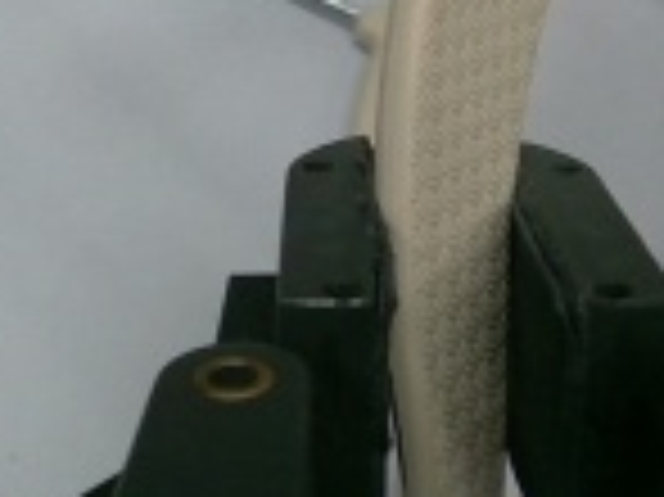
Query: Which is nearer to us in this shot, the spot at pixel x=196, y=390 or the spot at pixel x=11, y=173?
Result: The spot at pixel x=196, y=390 is nearer.
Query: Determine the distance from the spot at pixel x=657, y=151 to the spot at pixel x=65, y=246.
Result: Roughly 10.7 cm.
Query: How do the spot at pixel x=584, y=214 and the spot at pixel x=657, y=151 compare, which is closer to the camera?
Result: Should be the spot at pixel x=584, y=214.
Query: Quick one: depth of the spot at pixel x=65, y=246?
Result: Its depth is about 16.2 cm.
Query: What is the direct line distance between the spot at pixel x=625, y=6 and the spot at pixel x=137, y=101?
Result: 9.8 cm
